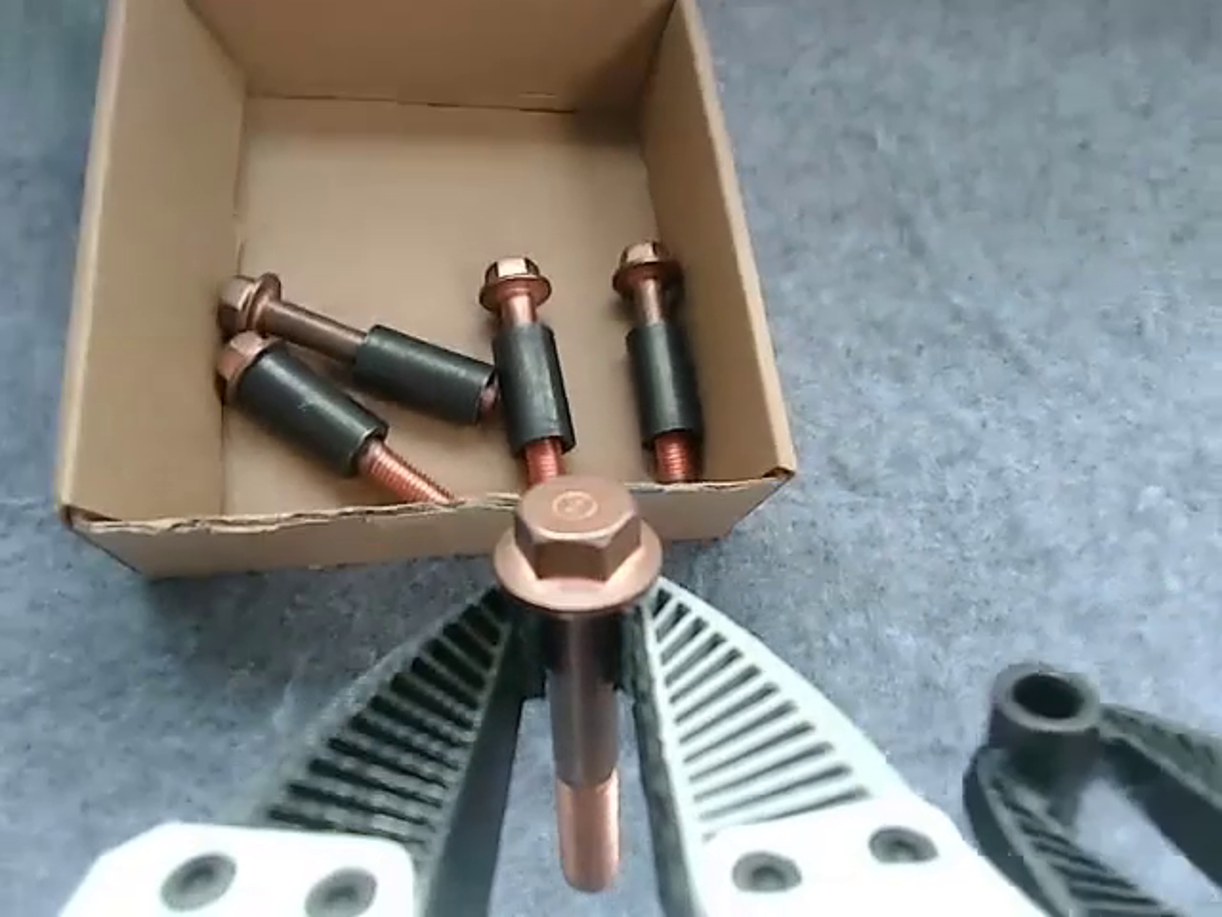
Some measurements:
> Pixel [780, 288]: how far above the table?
0 mm.
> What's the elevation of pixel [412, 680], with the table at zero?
118 mm.
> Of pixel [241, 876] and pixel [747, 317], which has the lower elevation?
Pixel [747, 317].
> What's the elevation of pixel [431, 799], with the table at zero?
130 mm.
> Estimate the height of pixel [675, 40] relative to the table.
42 mm.
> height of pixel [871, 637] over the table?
0 mm.
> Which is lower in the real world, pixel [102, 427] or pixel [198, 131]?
Pixel [198, 131].
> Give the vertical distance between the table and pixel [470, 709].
120 mm.
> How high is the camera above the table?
222 mm.
